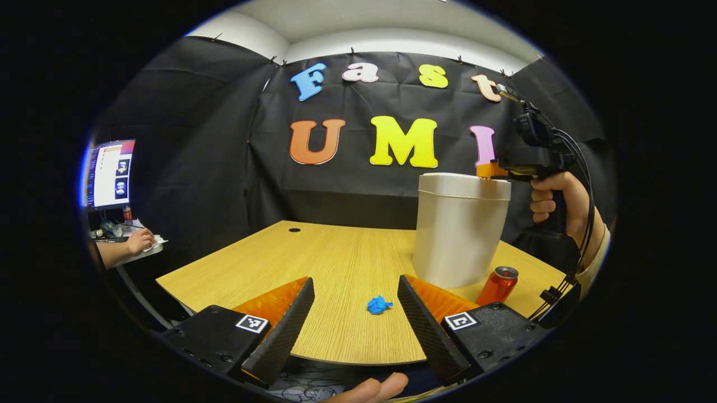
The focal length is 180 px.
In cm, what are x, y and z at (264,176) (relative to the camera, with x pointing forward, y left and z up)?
(85.2, 49.0, 17.7)

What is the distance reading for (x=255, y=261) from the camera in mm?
399

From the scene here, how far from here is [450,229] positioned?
11.89 inches

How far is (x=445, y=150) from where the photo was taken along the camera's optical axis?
808 mm

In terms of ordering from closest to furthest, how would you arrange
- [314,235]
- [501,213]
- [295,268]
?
[501,213]
[295,268]
[314,235]

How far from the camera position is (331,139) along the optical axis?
2.717 feet

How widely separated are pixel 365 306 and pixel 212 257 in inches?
16.79

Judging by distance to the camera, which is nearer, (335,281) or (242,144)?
(335,281)

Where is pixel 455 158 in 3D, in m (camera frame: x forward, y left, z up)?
(0.808, -0.517, 0.278)

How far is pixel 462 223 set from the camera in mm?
294

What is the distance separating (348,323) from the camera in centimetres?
22.7

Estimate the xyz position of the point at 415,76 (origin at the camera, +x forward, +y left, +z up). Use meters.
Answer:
(0.769, -0.355, 0.880)

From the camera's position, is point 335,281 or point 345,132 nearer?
point 335,281

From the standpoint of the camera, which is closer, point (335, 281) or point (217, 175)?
point (335, 281)

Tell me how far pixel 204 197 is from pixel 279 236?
457mm

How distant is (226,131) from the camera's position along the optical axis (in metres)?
0.667

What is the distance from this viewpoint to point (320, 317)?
0.772 feet

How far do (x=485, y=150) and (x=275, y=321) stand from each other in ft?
3.532

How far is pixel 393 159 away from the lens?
32.28 inches

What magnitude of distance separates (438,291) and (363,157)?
79.2 centimetres

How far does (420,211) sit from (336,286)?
283 mm

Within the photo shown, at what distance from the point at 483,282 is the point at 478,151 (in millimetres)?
780

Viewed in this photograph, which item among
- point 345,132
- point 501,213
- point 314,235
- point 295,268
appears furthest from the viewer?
point 345,132
